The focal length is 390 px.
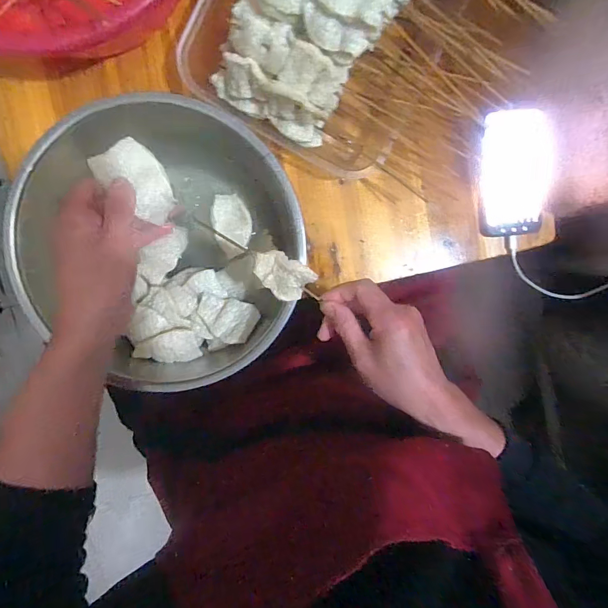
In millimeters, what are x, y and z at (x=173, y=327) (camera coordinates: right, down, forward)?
(-155, 28, 464)

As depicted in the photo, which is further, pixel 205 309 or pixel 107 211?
pixel 205 309

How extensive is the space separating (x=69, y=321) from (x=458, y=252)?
1.544ft

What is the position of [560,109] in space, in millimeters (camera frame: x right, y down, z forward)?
(313, -237, 475)

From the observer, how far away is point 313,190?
51.6cm

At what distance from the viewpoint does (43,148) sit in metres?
0.395

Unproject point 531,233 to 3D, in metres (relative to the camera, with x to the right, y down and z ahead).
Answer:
(0.310, -0.096, 0.531)

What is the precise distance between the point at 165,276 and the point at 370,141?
12.35 inches

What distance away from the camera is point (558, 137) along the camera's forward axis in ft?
1.599

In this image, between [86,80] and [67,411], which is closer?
[67,411]

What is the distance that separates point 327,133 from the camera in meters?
0.500

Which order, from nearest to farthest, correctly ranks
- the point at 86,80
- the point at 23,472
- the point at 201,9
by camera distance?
the point at 23,472, the point at 201,9, the point at 86,80

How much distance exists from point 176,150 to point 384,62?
27.2cm

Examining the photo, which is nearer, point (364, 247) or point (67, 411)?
point (67, 411)

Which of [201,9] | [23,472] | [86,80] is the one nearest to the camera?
[23,472]

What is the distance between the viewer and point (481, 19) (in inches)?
16.63

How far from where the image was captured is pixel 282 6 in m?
0.370

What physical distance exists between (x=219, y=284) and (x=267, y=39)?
0.268 m

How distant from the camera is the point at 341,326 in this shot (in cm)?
37.1

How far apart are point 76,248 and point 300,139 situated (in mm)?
265

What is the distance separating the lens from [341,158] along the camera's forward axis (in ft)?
1.669

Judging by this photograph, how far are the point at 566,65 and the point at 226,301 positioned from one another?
19.18 inches

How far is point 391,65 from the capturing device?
47.2 centimetres
